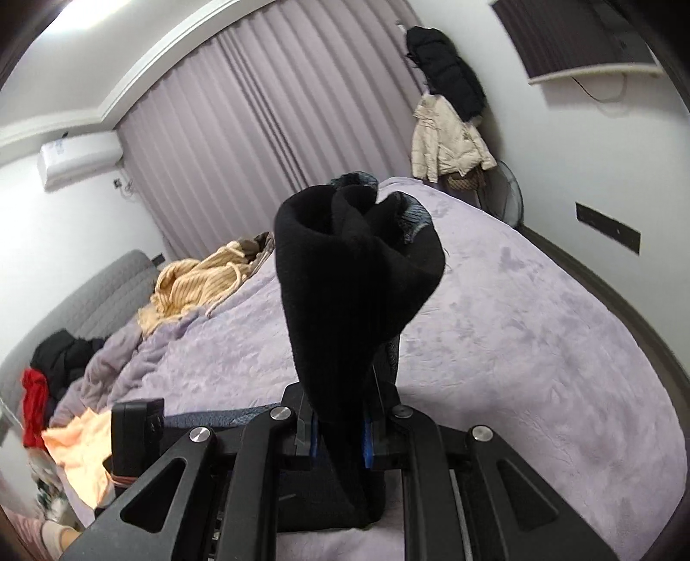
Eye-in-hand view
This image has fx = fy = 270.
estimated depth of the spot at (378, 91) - 1.45 m.
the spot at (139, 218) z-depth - 1.88 m.
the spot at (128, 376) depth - 0.67 m.
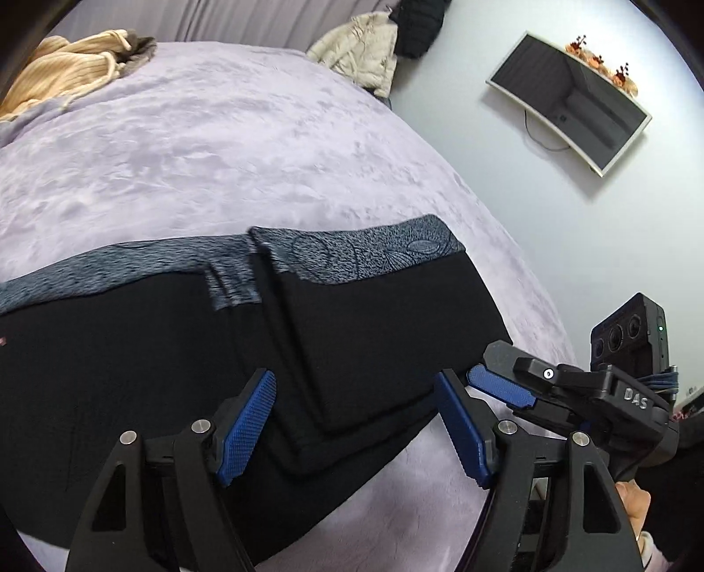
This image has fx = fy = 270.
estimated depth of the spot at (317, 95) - 0.53 m.
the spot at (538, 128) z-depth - 0.84 m.
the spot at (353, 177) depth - 0.34 m.
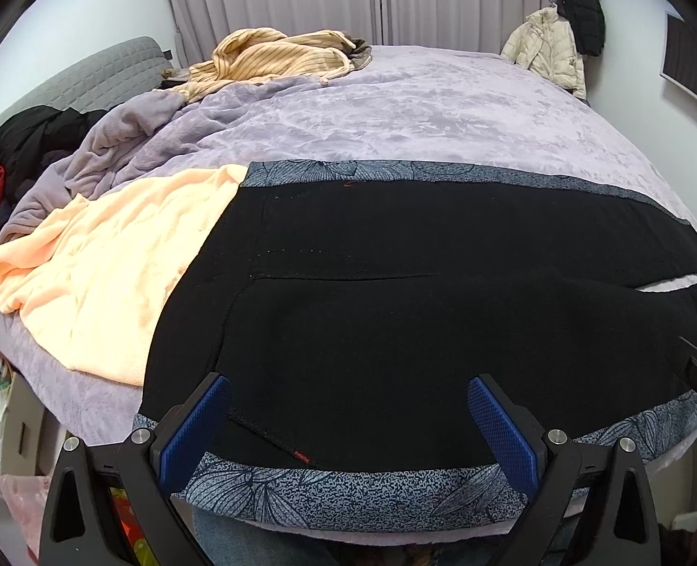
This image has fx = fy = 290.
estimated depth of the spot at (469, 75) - 0.66 m.
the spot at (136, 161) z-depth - 0.45 m.
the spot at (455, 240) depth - 0.23 m.
